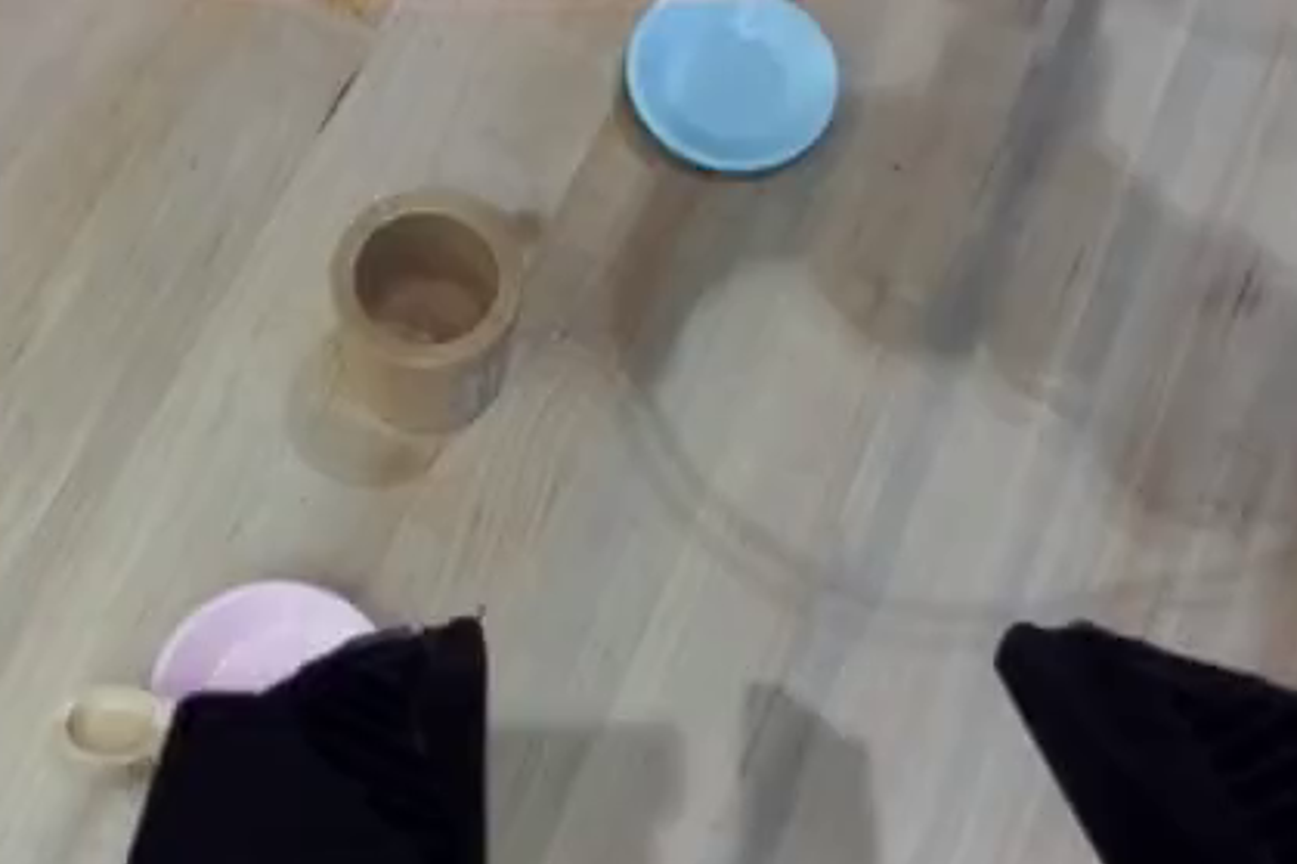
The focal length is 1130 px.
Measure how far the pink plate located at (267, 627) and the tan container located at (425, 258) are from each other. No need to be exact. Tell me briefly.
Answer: The pink plate located at (267, 627) and the tan container located at (425, 258) are 0.13 m apart.
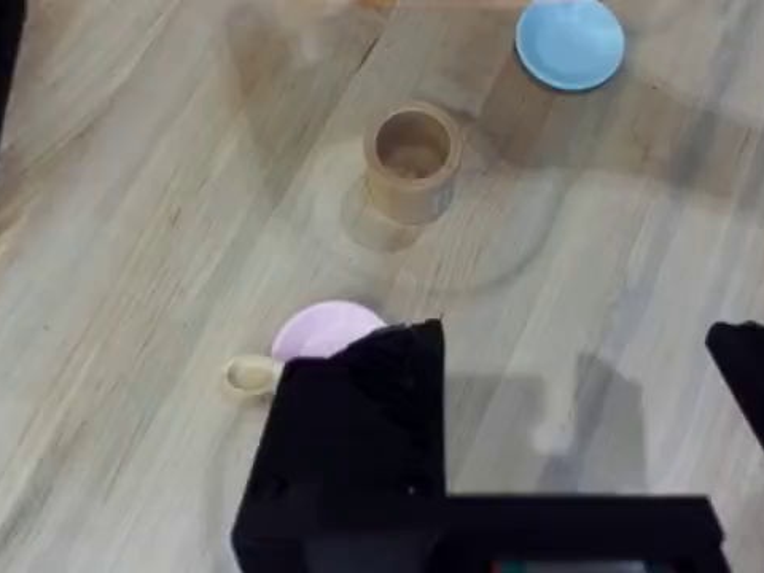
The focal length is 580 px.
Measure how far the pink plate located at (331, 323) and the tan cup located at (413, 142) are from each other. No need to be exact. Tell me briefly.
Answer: The pink plate located at (331, 323) and the tan cup located at (413, 142) are 0.13 m apart.
